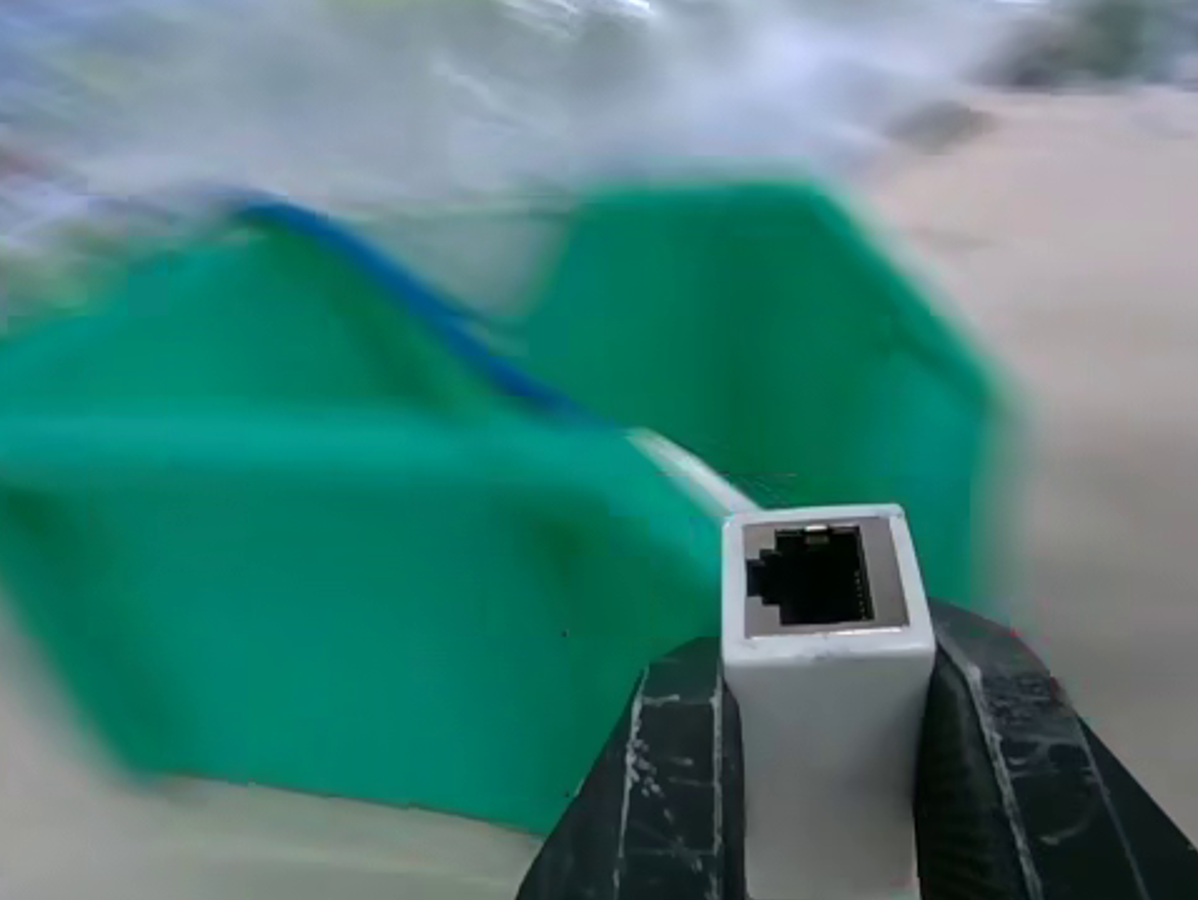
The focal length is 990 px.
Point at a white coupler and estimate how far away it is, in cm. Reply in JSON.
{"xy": [825, 673], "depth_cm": 7.9}
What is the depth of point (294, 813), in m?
0.160
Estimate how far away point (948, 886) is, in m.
0.072
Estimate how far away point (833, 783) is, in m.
0.086
